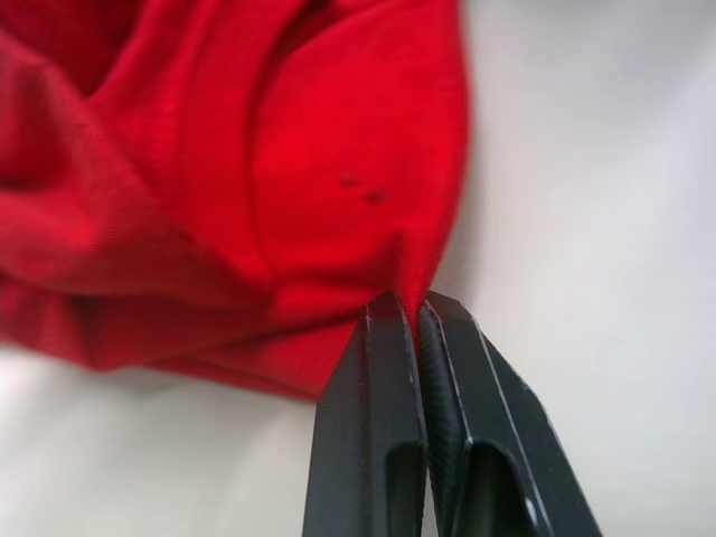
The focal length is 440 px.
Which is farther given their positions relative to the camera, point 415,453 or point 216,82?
point 216,82

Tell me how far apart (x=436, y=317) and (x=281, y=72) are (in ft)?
0.331

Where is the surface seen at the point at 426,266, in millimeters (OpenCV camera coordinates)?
(13, 0, 88)

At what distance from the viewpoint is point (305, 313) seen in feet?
0.330

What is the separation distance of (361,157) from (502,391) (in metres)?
0.074

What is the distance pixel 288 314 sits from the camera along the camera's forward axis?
10.2 centimetres

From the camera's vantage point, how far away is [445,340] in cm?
7.1

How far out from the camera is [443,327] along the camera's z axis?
2.89 inches

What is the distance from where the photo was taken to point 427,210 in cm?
9.8

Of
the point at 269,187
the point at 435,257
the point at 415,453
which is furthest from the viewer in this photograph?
the point at 269,187

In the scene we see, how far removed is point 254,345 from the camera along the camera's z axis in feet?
0.349

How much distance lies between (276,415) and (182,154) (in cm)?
7.4

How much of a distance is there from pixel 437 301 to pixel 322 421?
32 millimetres

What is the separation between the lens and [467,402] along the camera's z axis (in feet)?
0.204

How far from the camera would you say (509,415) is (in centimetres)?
6.1

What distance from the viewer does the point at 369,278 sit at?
0.097 metres

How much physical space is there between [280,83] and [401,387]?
0.359ft

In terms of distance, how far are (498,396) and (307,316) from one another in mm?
50

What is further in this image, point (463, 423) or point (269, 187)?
point (269, 187)

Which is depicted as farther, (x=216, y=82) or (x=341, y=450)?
(x=216, y=82)

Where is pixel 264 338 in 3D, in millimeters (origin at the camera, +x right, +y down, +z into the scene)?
(-23, 17, 106)

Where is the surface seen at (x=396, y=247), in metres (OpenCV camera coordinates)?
(0.008, -0.004, 0.094)

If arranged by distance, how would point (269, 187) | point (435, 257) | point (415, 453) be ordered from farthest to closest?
point (269, 187)
point (435, 257)
point (415, 453)
